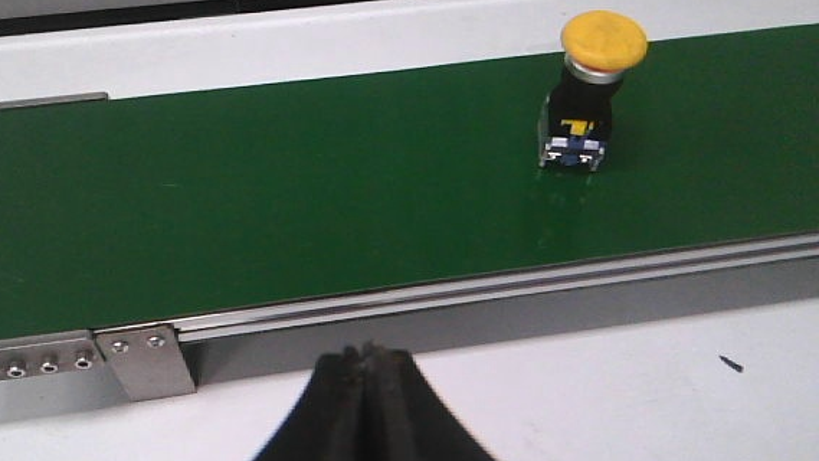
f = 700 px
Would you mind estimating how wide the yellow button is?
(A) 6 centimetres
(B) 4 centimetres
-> B
